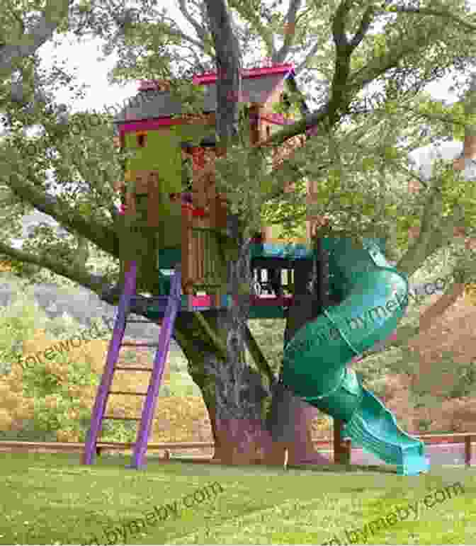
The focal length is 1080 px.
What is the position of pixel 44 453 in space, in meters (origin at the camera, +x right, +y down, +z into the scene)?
(-2.84, 2.65, 15.89)

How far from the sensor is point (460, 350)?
97.3 ft

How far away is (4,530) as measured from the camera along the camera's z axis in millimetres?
8602

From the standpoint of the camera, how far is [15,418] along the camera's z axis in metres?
28.8

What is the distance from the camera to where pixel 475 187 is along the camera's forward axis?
16.1m

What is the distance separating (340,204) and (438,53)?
2.54 m

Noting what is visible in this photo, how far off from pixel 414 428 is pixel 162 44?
17.3 metres

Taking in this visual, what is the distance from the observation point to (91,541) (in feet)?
27.7

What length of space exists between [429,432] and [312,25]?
41.7ft

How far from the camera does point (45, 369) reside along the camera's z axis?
2895 cm

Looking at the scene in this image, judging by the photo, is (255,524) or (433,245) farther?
(433,245)

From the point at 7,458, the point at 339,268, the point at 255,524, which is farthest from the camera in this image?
the point at 339,268

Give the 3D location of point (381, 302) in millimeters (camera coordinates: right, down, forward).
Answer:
(2000, 415, 15078)

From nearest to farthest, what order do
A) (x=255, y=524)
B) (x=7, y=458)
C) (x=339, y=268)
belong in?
(x=255, y=524) → (x=7, y=458) → (x=339, y=268)

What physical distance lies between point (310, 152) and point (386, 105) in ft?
3.89

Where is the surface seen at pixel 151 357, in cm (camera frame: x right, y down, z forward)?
(-341, 334, 4244)

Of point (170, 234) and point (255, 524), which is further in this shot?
point (170, 234)

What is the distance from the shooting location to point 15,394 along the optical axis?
28.5 metres

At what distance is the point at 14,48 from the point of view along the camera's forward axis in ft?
31.8

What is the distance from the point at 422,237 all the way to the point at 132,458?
20.6 ft

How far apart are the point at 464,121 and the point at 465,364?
15.8 m

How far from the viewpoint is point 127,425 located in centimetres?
2992

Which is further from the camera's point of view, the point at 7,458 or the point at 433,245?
the point at 433,245
